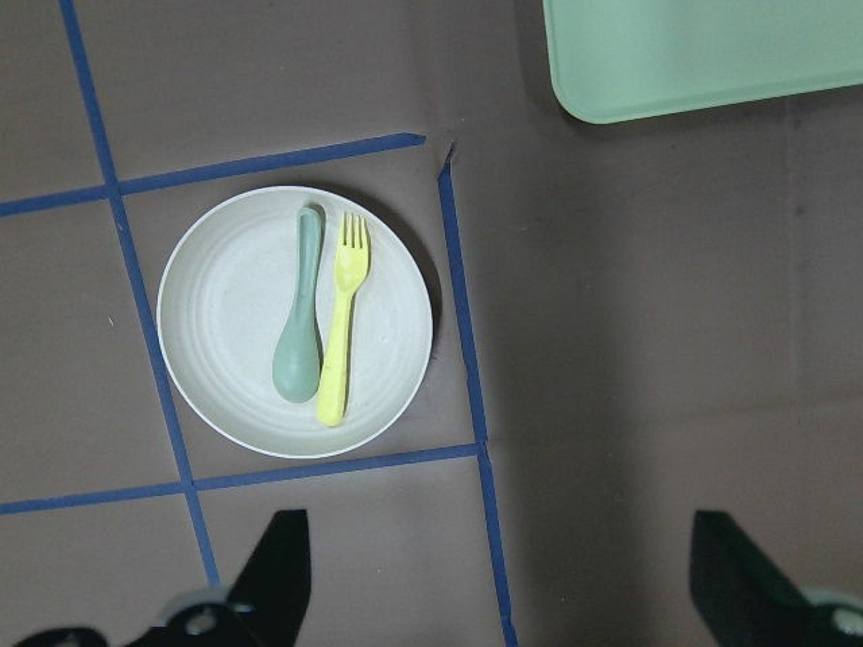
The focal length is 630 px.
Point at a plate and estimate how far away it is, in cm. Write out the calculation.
Location: (225, 290)
Endpoints: (157, 322), (430, 322)
Size in the image = 430 - 157 = 273 px
Real size ≈ 20.1 cm
Depth = focal length · real size / size in the image = 630 · 20.1 / 273 = 46.4 cm
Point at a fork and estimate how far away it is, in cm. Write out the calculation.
Location: (352, 248)
Endpoints: (331, 425), (357, 215)
Size in the image = √((357 - 331)² + (425 - 215)²) = 212 px
Real size ≈ 16.2 cm
Depth = focal length · real size / size in the image = 630 · 16.2 / 212 = 48.1 cm
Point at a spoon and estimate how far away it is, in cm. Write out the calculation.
Location: (298, 351)
Endpoints: (296, 402), (299, 209)
Size in the image = √((299 - 296)² + (402 - 209)²) = 193 px
Real size ≈ 14.7 cm
Depth = focal length · real size / size in the image = 630 · 14.7 / 193 = 48.0 cm
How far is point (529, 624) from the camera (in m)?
0.524
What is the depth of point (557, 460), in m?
0.492
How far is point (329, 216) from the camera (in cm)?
45.7
